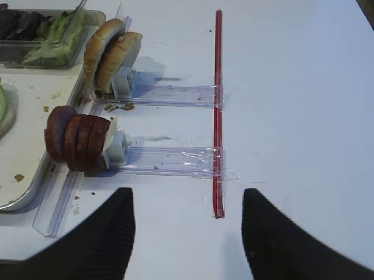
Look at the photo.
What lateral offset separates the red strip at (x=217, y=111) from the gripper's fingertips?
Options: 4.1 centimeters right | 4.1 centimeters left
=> 4.1 centimeters right
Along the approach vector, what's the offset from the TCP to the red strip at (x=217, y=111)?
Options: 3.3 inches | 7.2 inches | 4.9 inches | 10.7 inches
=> 10.7 inches
